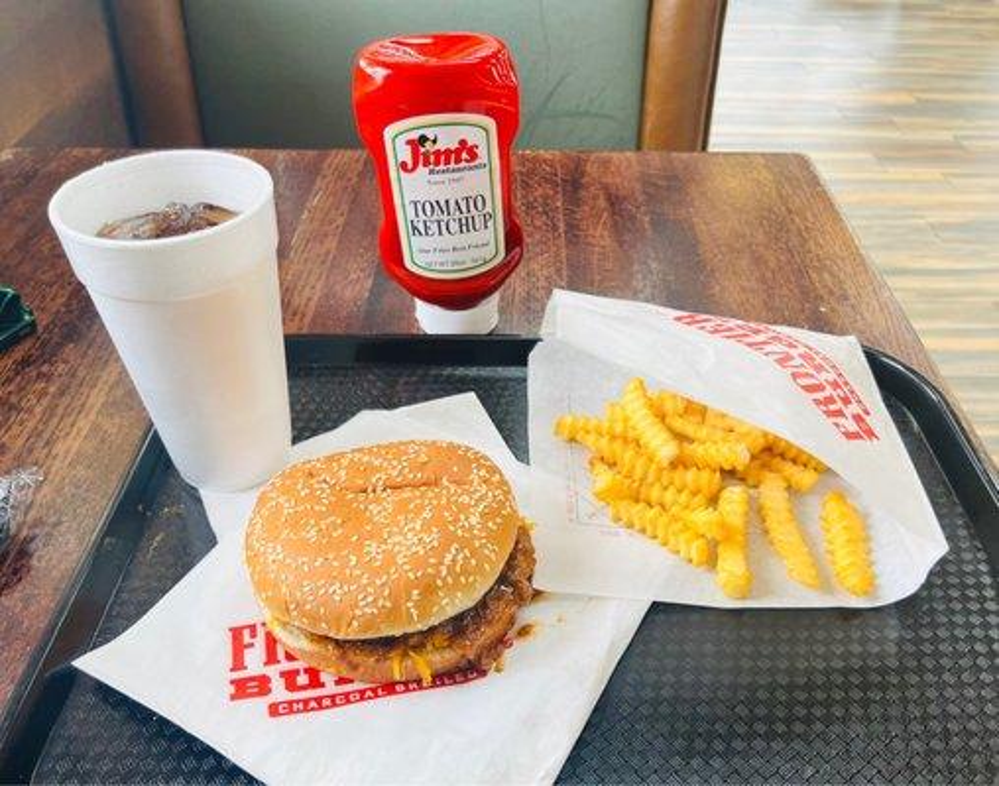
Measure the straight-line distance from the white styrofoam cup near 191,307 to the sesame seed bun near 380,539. 0.126 metres
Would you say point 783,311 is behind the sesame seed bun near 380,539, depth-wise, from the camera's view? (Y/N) Y
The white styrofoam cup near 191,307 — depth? 0.621 metres
